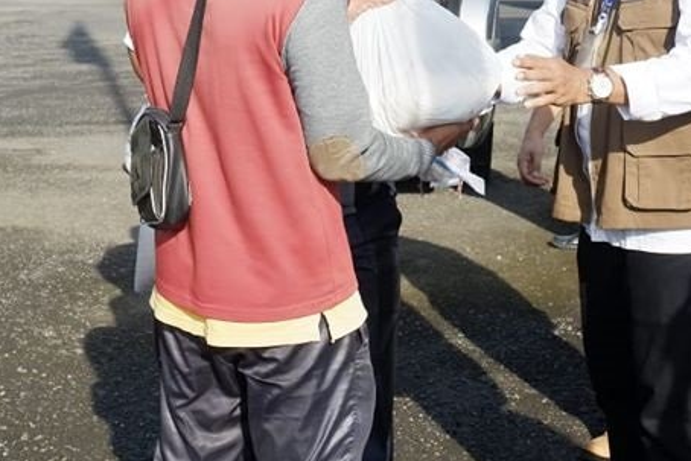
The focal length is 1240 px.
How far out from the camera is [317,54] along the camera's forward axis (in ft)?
7.31

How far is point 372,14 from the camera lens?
8.64ft

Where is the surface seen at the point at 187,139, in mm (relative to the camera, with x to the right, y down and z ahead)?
(-299, -173, 2354)

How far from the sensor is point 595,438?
4230 mm

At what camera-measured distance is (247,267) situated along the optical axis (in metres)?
2.40

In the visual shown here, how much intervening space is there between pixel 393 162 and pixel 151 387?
8.72 feet

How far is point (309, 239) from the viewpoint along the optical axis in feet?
7.90

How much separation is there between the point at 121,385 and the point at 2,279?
5.65ft

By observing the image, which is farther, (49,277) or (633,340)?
(49,277)

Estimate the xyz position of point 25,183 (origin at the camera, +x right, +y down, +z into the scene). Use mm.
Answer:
(-2179, -322, 8448)

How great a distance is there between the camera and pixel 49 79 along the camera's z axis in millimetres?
13508

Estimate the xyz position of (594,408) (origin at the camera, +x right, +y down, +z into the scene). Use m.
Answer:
(0.91, 0.65, 4.62)

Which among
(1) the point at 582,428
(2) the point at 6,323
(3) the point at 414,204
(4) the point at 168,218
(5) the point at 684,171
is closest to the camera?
(4) the point at 168,218

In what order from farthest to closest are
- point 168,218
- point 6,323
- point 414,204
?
point 414,204 → point 6,323 → point 168,218

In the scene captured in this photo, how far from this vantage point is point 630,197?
289 centimetres

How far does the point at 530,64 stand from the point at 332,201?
534 millimetres

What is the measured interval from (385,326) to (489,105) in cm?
72

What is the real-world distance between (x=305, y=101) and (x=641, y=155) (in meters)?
0.97

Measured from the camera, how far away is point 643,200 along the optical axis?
9.41 ft

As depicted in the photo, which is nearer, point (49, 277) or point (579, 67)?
point (579, 67)

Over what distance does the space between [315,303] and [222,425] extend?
0.37 m

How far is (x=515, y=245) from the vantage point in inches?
273

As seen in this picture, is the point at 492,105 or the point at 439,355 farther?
the point at 439,355
